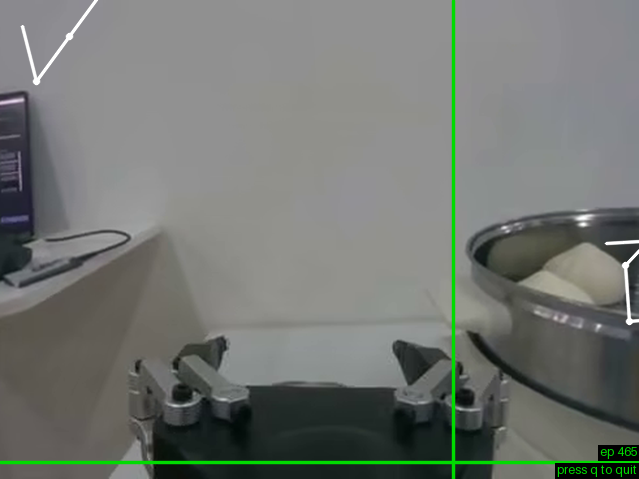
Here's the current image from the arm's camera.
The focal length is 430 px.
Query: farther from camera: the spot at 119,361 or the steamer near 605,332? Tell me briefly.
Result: The spot at 119,361 is the farther one.
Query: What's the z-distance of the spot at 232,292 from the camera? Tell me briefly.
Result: Around 29.6in.
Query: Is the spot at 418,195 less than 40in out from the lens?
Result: yes
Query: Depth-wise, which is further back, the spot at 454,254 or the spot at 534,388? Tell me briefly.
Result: I think the spot at 454,254.
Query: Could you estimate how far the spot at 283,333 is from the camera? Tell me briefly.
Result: The camera is 28.5in from the spot at 283,333.
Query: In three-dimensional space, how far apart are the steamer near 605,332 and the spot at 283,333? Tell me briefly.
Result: Straight line: 21.0in.
